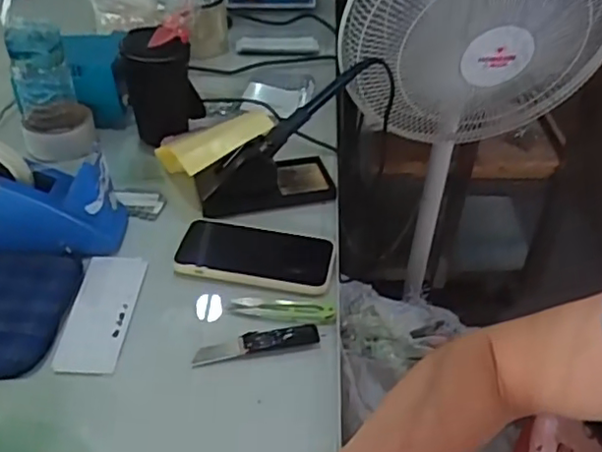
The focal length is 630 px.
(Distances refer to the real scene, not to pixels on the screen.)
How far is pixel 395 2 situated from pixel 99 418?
656 millimetres

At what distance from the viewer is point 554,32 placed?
0.900m

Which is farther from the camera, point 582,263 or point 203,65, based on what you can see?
point 582,263

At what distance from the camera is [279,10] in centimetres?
120.1

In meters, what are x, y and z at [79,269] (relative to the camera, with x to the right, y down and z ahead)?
(-0.225, 0.044, 0.641)

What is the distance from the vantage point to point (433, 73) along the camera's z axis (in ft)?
3.329

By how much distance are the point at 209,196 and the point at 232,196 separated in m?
0.027

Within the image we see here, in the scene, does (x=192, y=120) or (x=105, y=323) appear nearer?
(x=105, y=323)

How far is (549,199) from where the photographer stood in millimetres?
1591

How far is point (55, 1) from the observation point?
94.9 cm

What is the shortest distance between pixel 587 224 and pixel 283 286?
1300mm

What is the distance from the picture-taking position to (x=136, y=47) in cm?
74.4

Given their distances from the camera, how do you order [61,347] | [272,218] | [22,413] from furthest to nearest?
1. [272,218]
2. [61,347]
3. [22,413]

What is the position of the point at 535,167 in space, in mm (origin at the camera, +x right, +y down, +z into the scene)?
(588, -147, 1584)

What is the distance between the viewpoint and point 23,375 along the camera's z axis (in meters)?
0.545

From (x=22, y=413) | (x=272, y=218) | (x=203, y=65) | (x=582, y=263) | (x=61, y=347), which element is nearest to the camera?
(x=22, y=413)

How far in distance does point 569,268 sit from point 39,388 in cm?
155.3

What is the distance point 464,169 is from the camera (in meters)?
1.512

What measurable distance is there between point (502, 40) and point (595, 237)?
1004 mm

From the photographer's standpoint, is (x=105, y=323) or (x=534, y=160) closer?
(x=105, y=323)

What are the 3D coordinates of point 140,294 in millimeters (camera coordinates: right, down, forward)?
(-160, 68, 628)

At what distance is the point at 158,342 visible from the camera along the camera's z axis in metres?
0.577

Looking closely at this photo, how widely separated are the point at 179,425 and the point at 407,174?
102.2 cm
